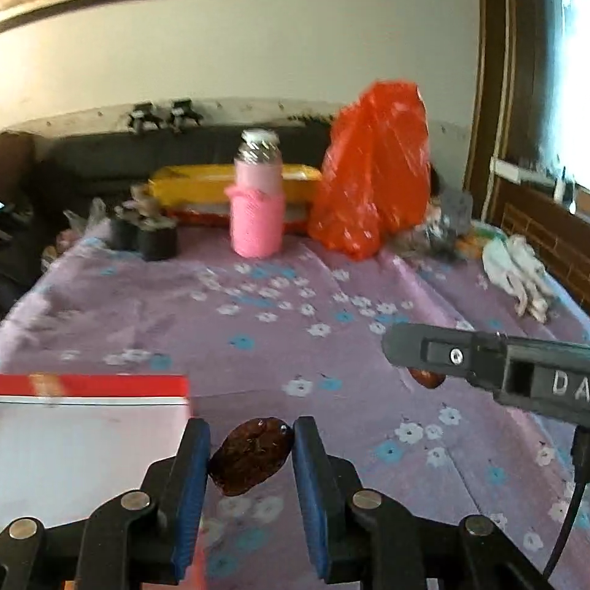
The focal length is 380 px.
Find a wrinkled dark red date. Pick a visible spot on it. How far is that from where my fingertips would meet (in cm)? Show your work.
Where the fingertips would meet: at (248, 429), depth ~ 13.1 cm
Wrinkled dark red date: at (256, 449), depth ~ 11.5 cm
Ahead = object depth - fingertip depth = 11.5 - 13.1 = -1.6 cm
Right of the fingertips ~ 0.2 cm
Down from the fingertips ~ 0.3 cm
Straight-line distance = sqrt(ahead**2 + right**2 + down**2) = sqrt((-1.6)**2 + 0.2**2 + 0.3**2) = 1.6 cm
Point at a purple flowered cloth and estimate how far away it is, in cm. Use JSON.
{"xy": [283, 336], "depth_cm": 40.4}
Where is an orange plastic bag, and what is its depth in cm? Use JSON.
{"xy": [375, 187], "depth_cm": 53.5}
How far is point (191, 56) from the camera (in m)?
1.440
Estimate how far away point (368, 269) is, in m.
0.541
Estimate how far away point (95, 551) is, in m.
0.061
